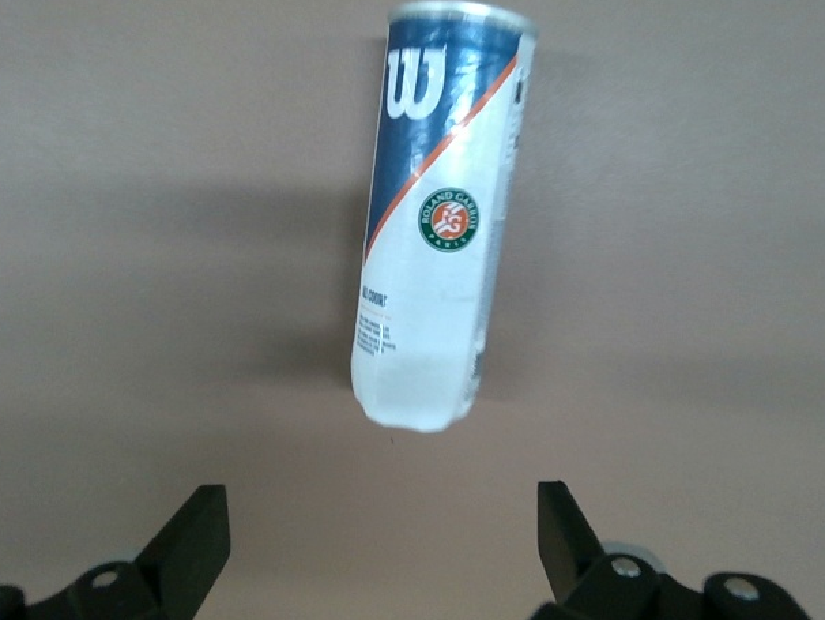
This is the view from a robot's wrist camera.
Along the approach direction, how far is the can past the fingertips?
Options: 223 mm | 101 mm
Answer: 101 mm
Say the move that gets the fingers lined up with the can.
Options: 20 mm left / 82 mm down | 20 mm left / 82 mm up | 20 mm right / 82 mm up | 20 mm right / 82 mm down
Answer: 20 mm right / 82 mm up
